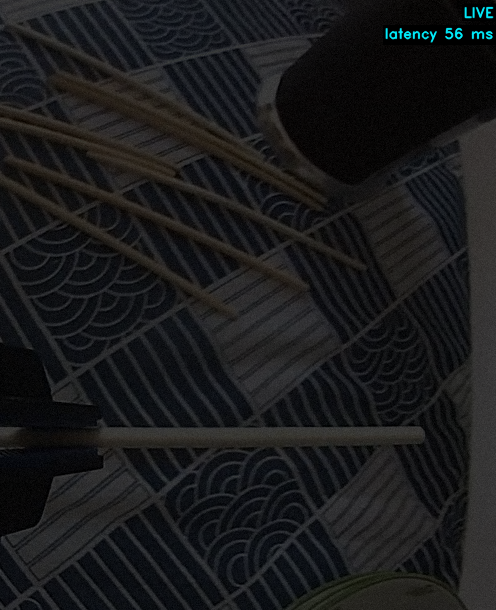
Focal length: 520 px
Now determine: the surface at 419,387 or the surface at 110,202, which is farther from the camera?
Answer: surface at 419,387
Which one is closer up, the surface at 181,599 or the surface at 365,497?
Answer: surface at 181,599
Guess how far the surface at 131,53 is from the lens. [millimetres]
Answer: 315
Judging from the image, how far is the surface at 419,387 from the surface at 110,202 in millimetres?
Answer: 242
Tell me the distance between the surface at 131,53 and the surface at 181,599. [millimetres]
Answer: 336
